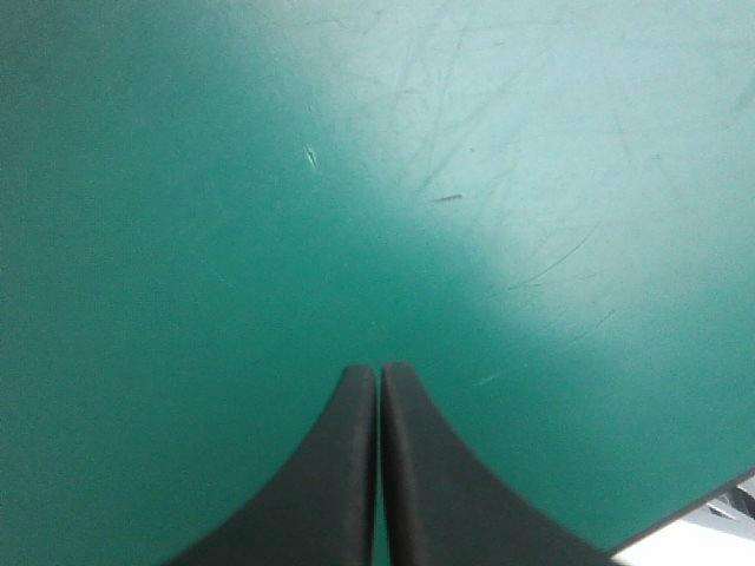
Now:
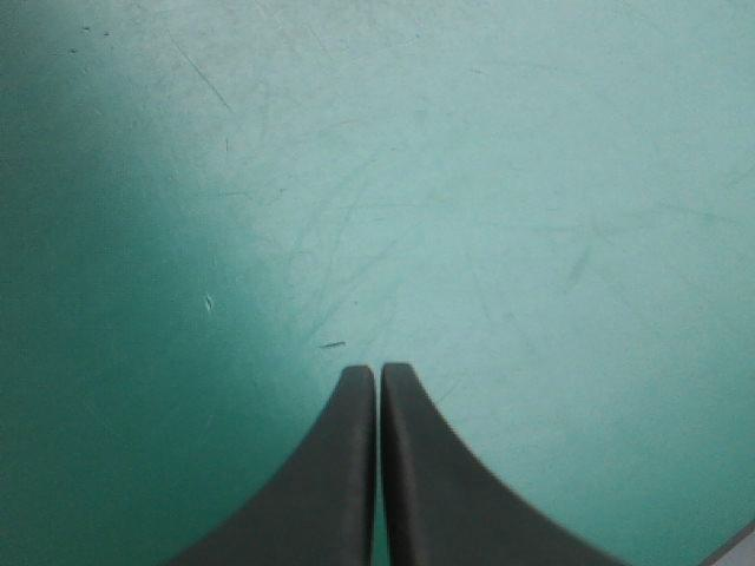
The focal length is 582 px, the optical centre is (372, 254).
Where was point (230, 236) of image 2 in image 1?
[326, 76]
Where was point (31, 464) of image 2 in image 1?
[161, 319]
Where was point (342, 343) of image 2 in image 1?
[458, 196]
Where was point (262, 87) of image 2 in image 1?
out of view
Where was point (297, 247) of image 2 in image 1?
[403, 85]
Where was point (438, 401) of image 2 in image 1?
[564, 255]
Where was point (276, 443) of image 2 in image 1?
[393, 300]
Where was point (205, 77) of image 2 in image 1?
out of view
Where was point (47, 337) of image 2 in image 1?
[153, 197]
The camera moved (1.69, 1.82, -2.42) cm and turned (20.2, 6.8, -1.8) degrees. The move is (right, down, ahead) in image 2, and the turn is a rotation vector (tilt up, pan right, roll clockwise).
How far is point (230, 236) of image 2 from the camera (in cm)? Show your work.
In image 1: (326, 76)
Lens distortion: small
Corrected for the turn = (326, 76) rotated by (-20.2, -6.8, 1.8) degrees = (261, 283)
Disparity in y = 283 - 236 = 47 px
Pixels from centre = 283 - 254 = 29 px
Depth = (focal length * move down - pixels from centre * move ahead) / disparity = (582 * 1.82 - 29 * (-2.42)) / 47 = (1059.24 - (-70.18)) / 47 = 1129.42 / 47 = 24.0 cm
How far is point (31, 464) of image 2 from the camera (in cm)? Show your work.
In image 1: (161, 319)
Lens distortion: small
Corrected for the turn = (161, 319) rotated by (-20.2, -6.8, 1.8) degrees = (43, 547)
Disparity in y = 547 - 464 = 83 px
Pixels from centre = 547 - 254 = 293 px
Depth = (focal length * move down - pixels from centre * move ahead) / disparity = (582 * 1.82 - 293 * (-2.42)) / 83 = (1059.24 - (-709.06)) / 83 = 1768.3 / 83 = 21.3 cm
